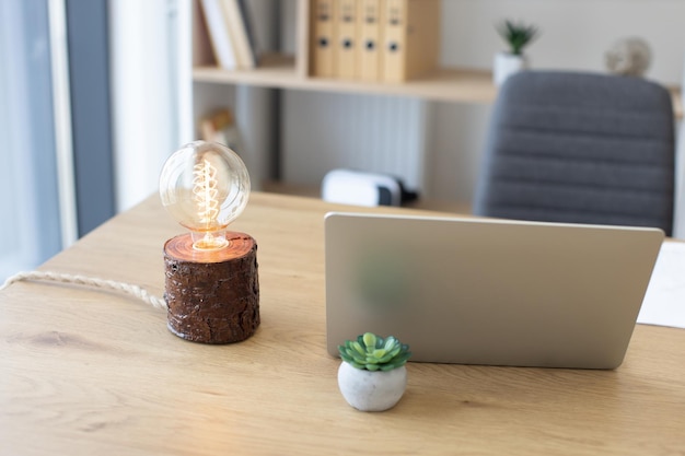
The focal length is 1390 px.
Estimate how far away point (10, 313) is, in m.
1.533
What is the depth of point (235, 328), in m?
1.486
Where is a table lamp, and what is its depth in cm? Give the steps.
Location: (208, 246)
Edge pixels: (199, 141), (217, 342)
Size in the image = √((217 − 199)² + (342 − 141)²) = 202 px
Actual size ≈ 21.7 cm
Depth = focal length × actual size ÷ size in the image = 1390 × 21.7 ÷ 202 = 149.3 cm
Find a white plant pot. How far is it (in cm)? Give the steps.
Location: (371, 387)
Edge pixels: (338, 385), (404, 389)
Size in the image = √((404 − 338)² + (389 − 385)²) = 66 px
Actual size ≈ 6.5 cm
Depth = focal length × actual size ÷ size in the image = 1390 × 6.5 ÷ 66 = 136.9 cm
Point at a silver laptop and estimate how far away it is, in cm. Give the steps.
Location: (489, 289)
Edge pixels: (328, 279), (643, 295)
Size in the image = √((643 − 328)² + (295 − 279)²) = 315 px
Actual size ≈ 32.0 cm
Depth = focal length × actual size ÷ size in the image = 1390 × 32.0 ÷ 315 = 141.2 cm
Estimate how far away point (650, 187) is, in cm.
206.9
